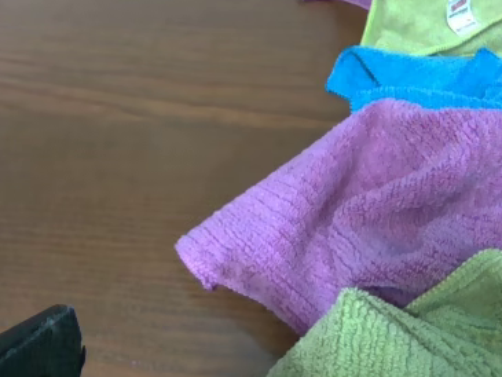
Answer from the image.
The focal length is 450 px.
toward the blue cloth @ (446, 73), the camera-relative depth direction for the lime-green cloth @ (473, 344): farther
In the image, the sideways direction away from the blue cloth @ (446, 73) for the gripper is left.
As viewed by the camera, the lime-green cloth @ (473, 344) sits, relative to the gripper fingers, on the right.
